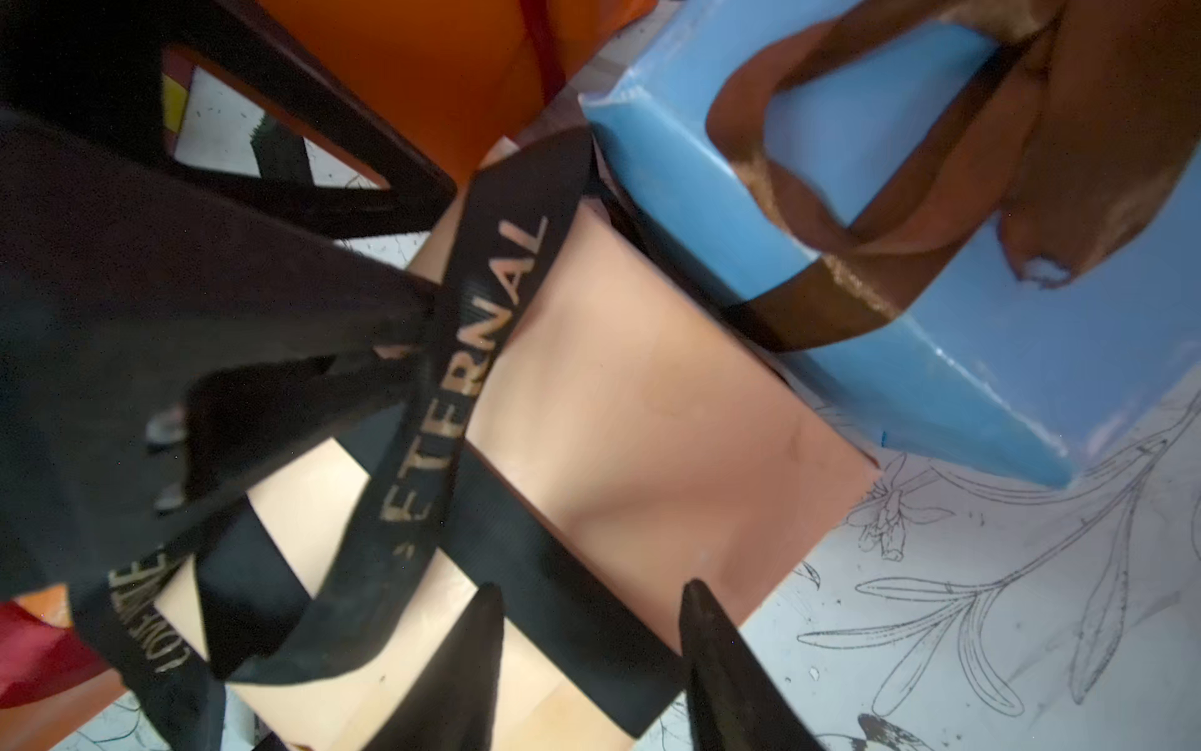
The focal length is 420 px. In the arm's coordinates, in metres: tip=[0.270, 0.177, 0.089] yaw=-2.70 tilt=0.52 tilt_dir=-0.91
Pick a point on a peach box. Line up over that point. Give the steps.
Peach box: pixel (650, 403)
Where the gripper would land: (600, 577)
Offset right in the picture ≈ 0.013 m
Offset up in the picture ≈ 0.042 m
Picture right, in the arm's axes = (cos(yaw), sin(yaw)) = (cos(-2.70), sin(-2.70)) = (-0.904, -0.427)
Picture up, in the arm's axes = (-sin(yaw), cos(yaw)) = (0.427, -0.904)
Move = offset right · picture right + offset up · picture up = 0.013 · (-0.904, -0.427) + 0.042 · (0.427, -0.904) = (0.006, -0.044) m
Goal = tip + move = (0.270, 0.177) + (0.006, -0.044) = (0.276, 0.133) m
Length of the move = √(0.006² + (-0.044)²) = 0.044 m
Lined up already (within 0.02 m)? 0.044 ≥ 0.02, so no
